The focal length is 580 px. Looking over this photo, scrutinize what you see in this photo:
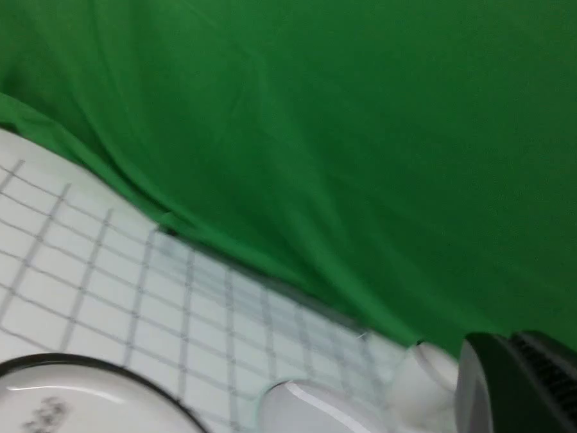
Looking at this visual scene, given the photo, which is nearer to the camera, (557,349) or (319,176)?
(557,349)

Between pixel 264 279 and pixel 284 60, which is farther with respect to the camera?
pixel 264 279

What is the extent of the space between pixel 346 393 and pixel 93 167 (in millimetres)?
363

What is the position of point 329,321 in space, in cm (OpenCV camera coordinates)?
(5.0, 12.8, 70.4)

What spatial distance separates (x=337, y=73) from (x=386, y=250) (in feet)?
0.755

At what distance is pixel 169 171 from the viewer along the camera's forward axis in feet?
2.172

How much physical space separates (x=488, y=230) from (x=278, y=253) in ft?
0.868

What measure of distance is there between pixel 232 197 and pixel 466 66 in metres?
0.302

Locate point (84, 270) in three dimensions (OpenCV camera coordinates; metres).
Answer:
(-0.176, 0.046, 0.499)

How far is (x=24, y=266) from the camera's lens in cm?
45.6

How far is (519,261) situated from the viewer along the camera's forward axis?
75.1cm

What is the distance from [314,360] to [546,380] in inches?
20.73

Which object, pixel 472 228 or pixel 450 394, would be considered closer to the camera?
pixel 450 394

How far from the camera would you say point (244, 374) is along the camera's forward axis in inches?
20.47

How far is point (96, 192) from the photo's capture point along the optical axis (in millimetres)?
611

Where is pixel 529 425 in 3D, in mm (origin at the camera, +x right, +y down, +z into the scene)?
(37, 32, 88)

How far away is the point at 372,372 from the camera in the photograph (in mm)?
664

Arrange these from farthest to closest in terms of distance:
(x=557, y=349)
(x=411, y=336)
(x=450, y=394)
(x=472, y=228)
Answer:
(x=411, y=336) → (x=472, y=228) → (x=450, y=394) → (x=557, y=349)

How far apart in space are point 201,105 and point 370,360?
35.3 cm

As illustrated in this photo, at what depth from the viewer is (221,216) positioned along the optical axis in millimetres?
690

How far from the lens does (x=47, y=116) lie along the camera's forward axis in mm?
625

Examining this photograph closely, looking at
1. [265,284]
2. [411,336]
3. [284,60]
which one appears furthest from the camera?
[411,336]

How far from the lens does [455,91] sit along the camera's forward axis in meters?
0.656
